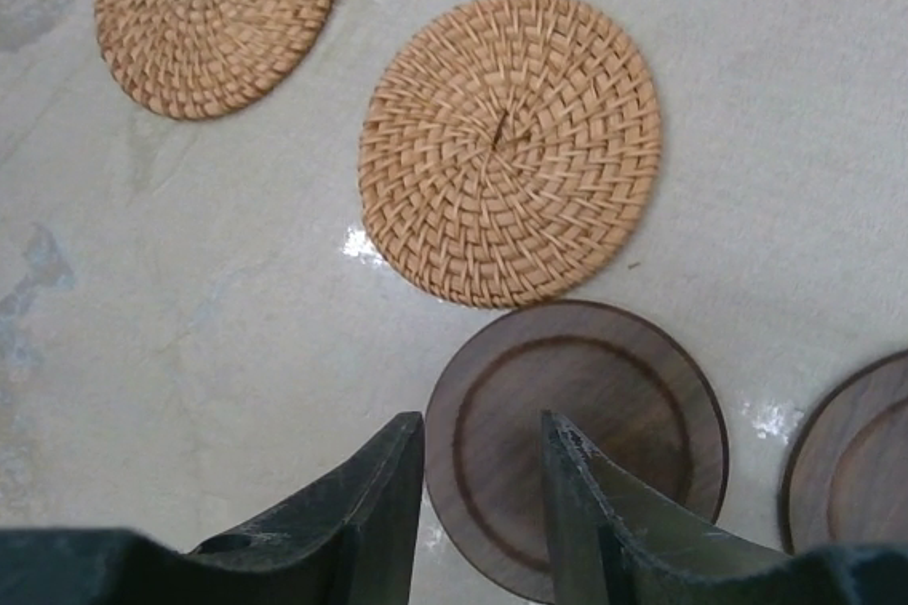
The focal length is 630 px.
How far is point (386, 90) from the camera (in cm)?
20.8
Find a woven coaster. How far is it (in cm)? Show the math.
Location: (509, 164)
Opposite edges: (360, 149), (659, 149)
Apparent size = 659 - 360 = 299 px
Real size: about 9.6 cm
Distance = focal length * real size / apparent size = 630 * 9.6 / 299 = 20.2 cm
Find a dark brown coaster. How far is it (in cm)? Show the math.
Location: (593, 364)
Opposite edges: (435, 507), (700, 370)
Apparent size = sqrt((700 - 435)^2 + (507 - 370)^2) = 298 px
Real size: about 8.9 cm
Distance = focal length * real size / apparent size = 630 * 8.9 / 298 = 18.8 cm
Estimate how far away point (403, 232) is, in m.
0.202
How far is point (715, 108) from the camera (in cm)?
18.2
